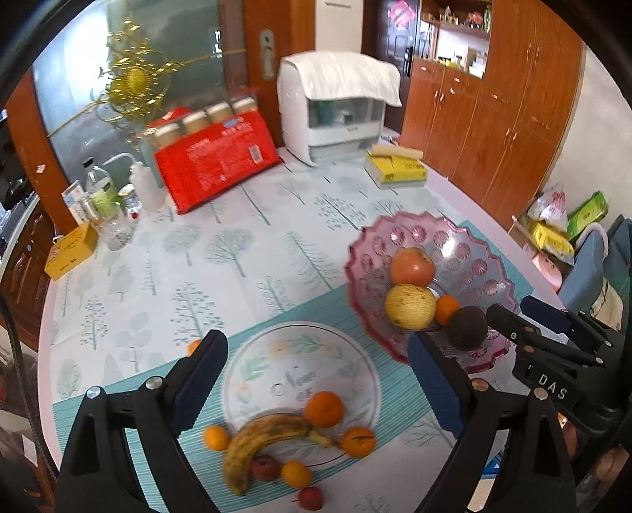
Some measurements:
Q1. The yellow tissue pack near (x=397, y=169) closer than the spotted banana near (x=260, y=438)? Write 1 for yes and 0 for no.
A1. 0

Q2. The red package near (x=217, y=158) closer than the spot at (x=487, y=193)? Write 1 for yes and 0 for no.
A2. 1

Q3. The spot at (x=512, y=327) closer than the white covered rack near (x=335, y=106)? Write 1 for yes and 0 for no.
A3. 1

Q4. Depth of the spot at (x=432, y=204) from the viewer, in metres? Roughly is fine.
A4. Looks like 0.51 metres.

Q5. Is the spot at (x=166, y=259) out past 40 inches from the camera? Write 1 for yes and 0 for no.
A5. 0

